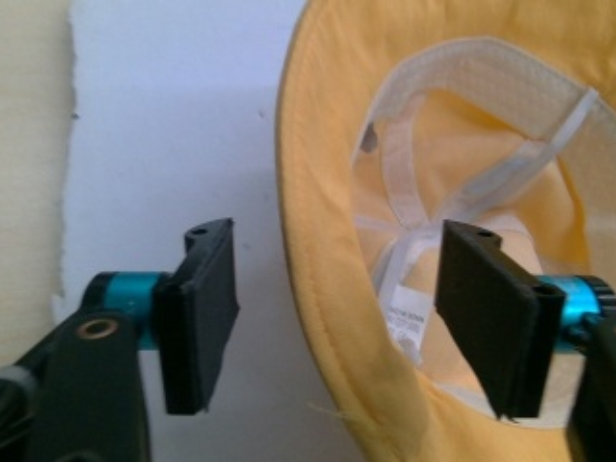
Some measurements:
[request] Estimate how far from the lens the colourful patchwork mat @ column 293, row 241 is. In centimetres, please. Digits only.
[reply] Colourful patchwork mat not found
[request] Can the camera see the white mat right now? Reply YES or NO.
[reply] YES
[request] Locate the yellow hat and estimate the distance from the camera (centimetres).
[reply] column 486, row 181, 20.8 cm
